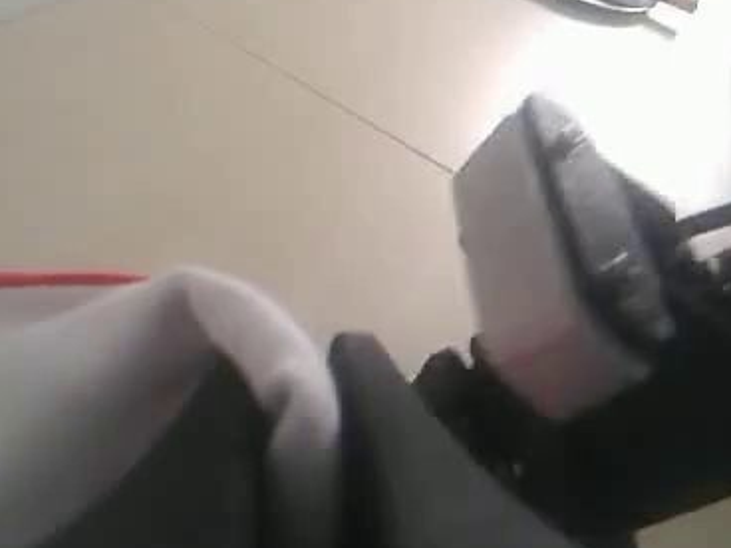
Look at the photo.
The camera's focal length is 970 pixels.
How far does the camera sit from pixel [247, 26]? Give it in cm. No need to be exact. Leave out the unit. 96
If you measured from the camera, would pixel [28, 143] or pixel [378, 94] be closer? pixel [28, 143]
How far is pixel [451, 255] from where the picture was taken? Give it in cm. No need to be exact. Leave out the unit. 79
For this image, determine the depth of pixel [386, 171]. Give it in cm. No need to be exact. Leave out the unit. 85
